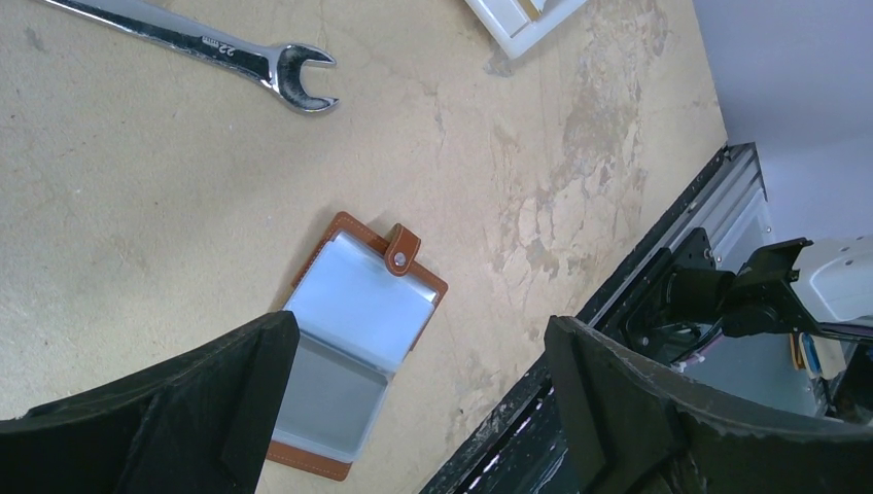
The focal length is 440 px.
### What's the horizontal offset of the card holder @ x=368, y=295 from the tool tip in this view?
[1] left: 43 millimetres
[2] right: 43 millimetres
1

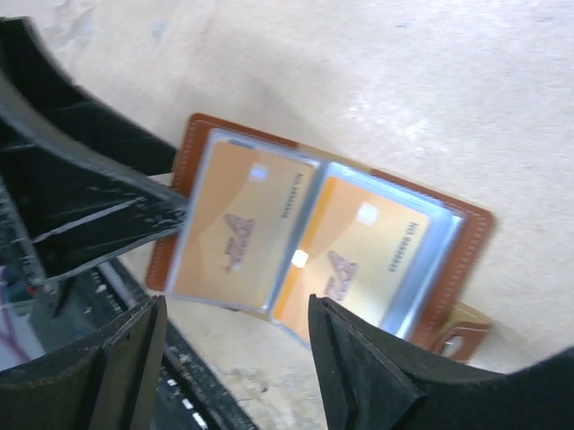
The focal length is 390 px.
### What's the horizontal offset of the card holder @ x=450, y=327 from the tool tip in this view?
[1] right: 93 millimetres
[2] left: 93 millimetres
1

